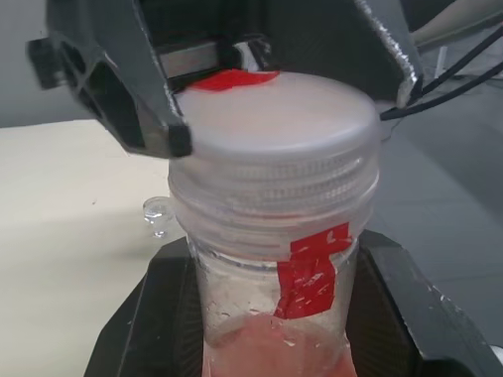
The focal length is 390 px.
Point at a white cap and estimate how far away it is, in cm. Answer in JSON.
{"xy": [279, 171], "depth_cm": 5.6}
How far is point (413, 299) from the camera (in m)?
0.06
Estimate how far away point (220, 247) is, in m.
0.07
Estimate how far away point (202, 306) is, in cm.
7.5
